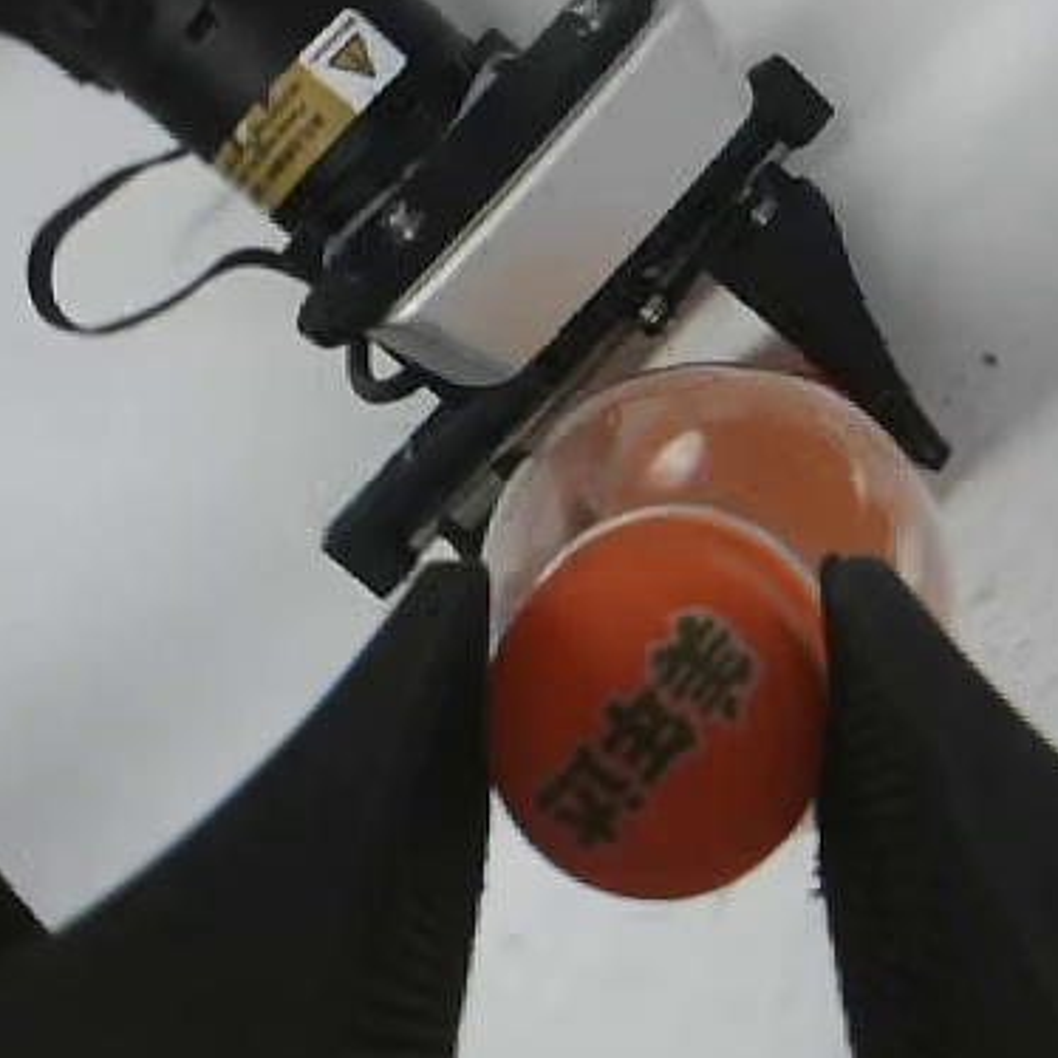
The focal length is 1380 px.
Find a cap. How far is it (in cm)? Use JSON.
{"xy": [660, 705], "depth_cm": 11.3}
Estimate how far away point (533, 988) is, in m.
0.360
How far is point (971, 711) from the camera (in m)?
0.091
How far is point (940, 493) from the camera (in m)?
0.347
